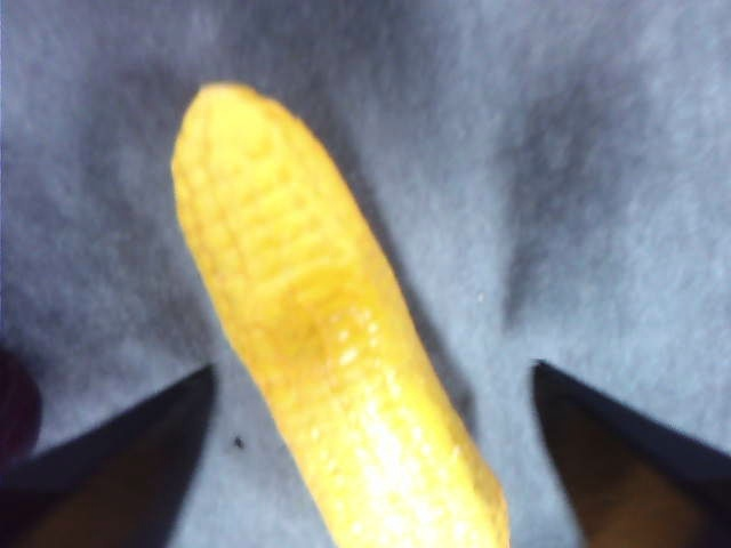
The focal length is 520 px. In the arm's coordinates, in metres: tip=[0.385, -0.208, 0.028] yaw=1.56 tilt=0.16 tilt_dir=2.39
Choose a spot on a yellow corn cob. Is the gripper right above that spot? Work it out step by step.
Yellow corn cob: at (300, 282)
Spot straight below the gripper: (373, 379)
Offset right in the picture ≈ -0.017 m
Offset up in the picture ≈ 0.032 m
Picture right, in the arm's axes = (cos(yaw), sin(yaw)) = (cos(1.56), sin(1.56)) = (0.011, 1.000)
Picture up, in the arm's axes = (-sin(yaw), cos(yaw)) = (-1.000, 0.011)
Move = offset right * picture right + offset up * picture up = -0.017 * (0.011, 1.000) + 0.032 * (-1.000, 0.011) = (-0.032, -0.017) m
New position = tip + move = (0.385, -0.208) + (-0.032, -0.017) = (0.353, -0.225) m
Distance to move = sqrt((-0.032)^2 + (-0.017)^2) = 0.036 m
Lined up (within 0.02 m)? 0.036 >= 0.02, so no
